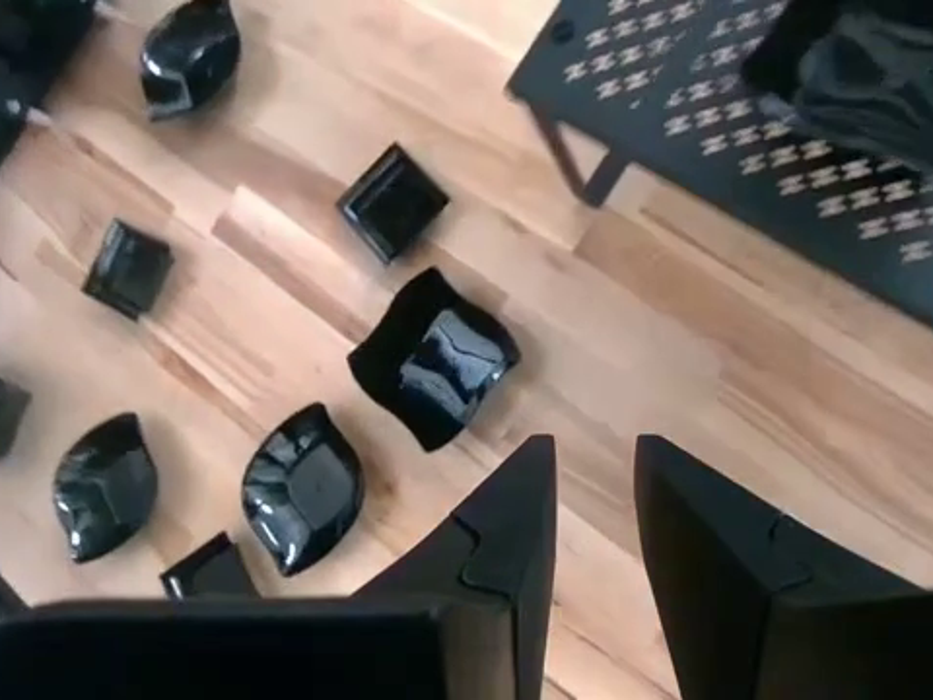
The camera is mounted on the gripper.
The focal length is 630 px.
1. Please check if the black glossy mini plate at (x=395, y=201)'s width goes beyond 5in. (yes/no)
No.
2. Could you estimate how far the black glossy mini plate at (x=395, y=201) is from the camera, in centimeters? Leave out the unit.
42.7
